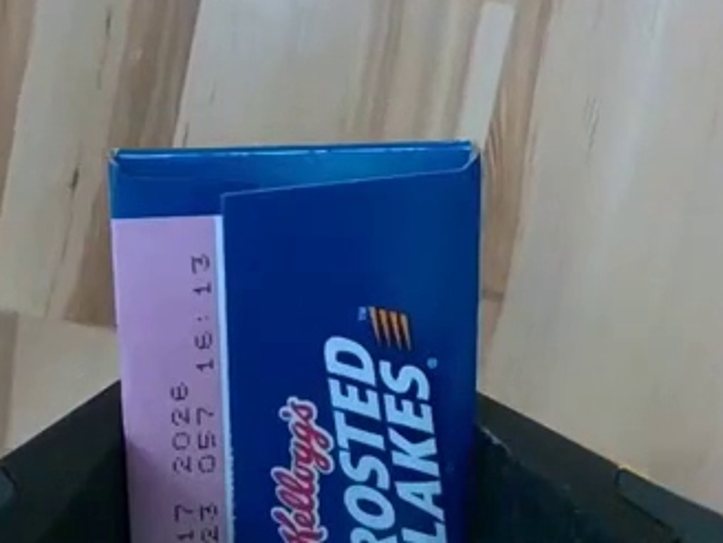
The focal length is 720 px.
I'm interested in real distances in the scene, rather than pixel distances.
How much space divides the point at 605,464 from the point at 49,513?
0.189 ft

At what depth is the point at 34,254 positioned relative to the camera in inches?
7.42

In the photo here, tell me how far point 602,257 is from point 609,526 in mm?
170

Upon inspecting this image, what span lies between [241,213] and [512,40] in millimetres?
158

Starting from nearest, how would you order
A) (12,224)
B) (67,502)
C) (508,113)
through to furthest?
(67,502)
(12,224)
(508,113)

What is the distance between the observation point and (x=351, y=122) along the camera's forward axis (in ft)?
0.677

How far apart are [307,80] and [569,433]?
0.431 ft

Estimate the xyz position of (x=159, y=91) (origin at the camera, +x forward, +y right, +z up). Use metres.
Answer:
(0.193, -0.056, 0.050)

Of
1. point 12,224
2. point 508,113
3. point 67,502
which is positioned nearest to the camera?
point 67,502

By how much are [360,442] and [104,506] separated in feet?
0.097

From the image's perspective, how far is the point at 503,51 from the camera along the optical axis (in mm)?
215

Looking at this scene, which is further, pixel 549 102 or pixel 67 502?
pixel 549 102

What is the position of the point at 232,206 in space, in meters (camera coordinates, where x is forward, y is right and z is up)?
(0.079, -0.015, 0.007)

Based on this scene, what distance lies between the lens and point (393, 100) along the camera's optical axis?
0.209 m

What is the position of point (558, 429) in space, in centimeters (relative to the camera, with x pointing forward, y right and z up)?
(22.9, 5.8, -4.8)

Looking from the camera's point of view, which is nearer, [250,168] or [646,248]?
[250,168]

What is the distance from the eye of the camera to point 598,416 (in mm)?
231

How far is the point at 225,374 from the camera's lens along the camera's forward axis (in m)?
0.080

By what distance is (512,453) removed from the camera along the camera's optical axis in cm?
8.1

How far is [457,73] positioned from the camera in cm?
21.2

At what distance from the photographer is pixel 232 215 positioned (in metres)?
0.079

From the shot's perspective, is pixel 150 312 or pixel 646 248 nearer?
pixel 150 312

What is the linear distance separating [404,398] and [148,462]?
0.030 m
